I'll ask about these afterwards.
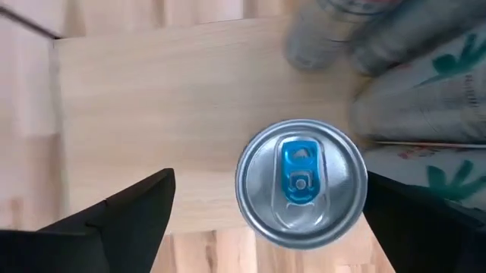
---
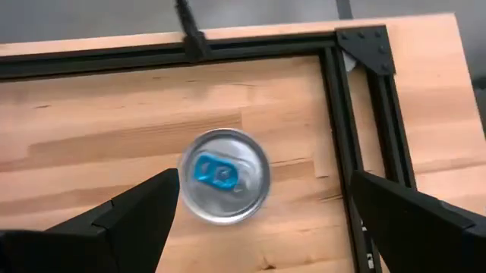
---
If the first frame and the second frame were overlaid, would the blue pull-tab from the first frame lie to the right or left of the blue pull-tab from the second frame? right
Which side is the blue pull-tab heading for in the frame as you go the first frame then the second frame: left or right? left
